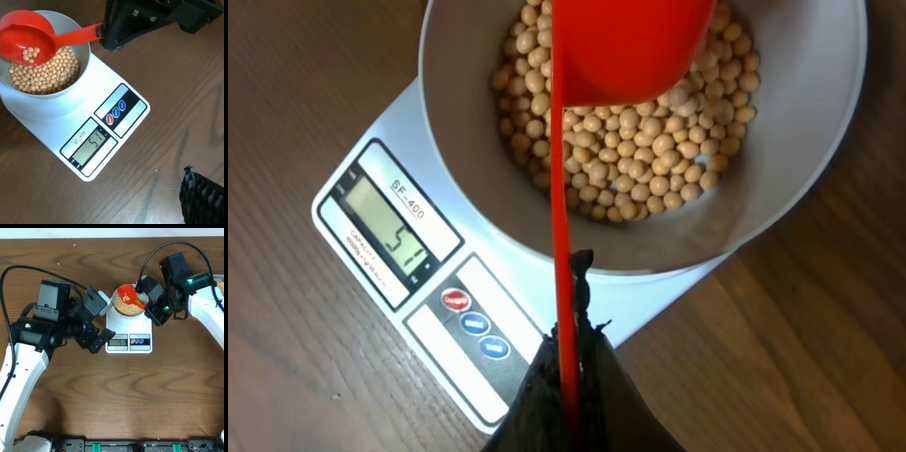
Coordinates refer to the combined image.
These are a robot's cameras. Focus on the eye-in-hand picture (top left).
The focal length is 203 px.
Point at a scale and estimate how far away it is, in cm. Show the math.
Position in the image: (73, 112)
Edges: (36, 137), (104, 63)
Apparent span = sqrt((104 - 36)**2 + (137 - 63)**2) = 100 px
True span ~ 15.1 cm
Distance = focal length * true span / apparent span = 203 * 15.1 / 100 = 30.7 cm
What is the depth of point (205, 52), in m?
0.364
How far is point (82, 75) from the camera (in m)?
0.242
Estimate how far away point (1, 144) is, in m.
0.296
